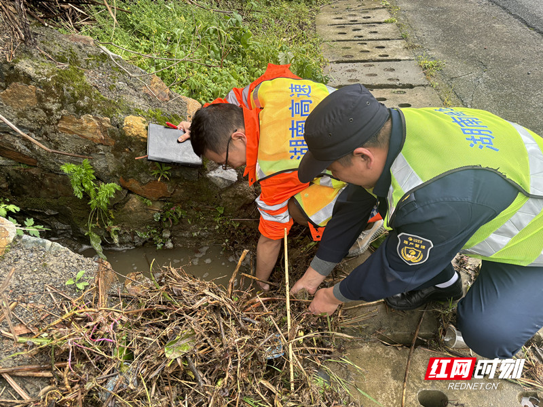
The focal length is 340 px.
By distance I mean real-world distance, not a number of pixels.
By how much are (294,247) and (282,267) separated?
0.62 ft

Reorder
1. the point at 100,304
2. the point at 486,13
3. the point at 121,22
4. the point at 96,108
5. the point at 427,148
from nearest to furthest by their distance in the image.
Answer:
the point at 427,148 → the point at 100,304 → the point at 96,108 → the point at 121,22 → the point at 486,13

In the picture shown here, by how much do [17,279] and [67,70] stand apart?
1460 millimetres

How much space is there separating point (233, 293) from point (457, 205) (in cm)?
141

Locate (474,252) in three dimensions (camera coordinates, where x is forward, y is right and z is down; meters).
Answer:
(1.66, 1.00, 0.24)

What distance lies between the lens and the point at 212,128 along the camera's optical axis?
2.02 m

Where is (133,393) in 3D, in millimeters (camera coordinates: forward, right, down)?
(1481, -603, 832)

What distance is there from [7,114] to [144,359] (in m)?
1.95

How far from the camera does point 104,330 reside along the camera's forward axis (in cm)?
162

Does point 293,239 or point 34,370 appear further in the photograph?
point 293,239

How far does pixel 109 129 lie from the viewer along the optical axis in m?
2.42

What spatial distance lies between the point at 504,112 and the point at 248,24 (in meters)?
3.48

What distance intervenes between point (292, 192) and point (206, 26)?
9.26ft

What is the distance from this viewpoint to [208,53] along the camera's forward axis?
3.71 m

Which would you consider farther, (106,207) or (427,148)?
(106,207)

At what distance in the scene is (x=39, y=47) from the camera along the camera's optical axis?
7.74 ft

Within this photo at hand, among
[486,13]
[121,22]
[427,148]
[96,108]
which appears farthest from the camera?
[486,13]

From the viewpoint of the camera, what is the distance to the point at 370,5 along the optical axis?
6172 millimetres

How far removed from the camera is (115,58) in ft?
8.69

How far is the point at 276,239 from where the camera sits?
7.31 ft

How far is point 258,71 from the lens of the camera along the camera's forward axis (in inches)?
147

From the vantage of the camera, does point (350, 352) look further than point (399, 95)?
No

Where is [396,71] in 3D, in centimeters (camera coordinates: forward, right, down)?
(440, 162, -171)
